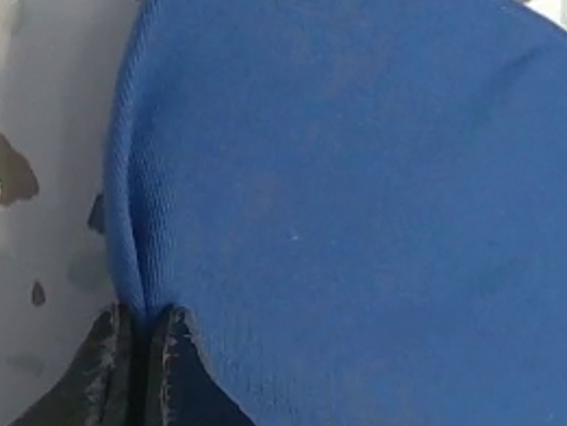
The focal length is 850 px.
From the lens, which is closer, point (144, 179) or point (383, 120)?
point (144, 179)

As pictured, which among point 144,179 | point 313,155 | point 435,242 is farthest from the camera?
point 435,242

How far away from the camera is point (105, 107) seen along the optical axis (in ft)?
0.59

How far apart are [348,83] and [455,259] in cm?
5.5

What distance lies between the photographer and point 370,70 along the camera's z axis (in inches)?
7.40

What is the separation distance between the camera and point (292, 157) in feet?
0.59

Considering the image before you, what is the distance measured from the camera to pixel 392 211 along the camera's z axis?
0.20 m

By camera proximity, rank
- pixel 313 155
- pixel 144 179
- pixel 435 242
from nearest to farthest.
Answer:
pixel 144 179 < pixel 313 155 < pixel 435 242

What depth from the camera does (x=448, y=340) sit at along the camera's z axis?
0.21m

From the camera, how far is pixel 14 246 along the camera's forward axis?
0.17 meters

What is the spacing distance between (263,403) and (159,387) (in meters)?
0.09

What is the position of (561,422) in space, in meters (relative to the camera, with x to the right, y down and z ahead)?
(0.075, 0.057, 0.242)

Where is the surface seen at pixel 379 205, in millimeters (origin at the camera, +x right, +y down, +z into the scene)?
(21, -2, 196)

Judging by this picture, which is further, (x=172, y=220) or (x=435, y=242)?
(x=435, y=242)

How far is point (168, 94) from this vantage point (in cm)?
16.0

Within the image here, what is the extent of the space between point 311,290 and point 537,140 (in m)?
0.07

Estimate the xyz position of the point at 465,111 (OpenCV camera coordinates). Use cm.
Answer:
(4.3, -2.4, 20.5)

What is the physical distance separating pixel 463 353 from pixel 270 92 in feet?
0.29

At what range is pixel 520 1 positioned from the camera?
0.23 metres

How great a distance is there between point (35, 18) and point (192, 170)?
0.05 m

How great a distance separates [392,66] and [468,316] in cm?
6.7

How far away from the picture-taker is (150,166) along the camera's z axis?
0.16m
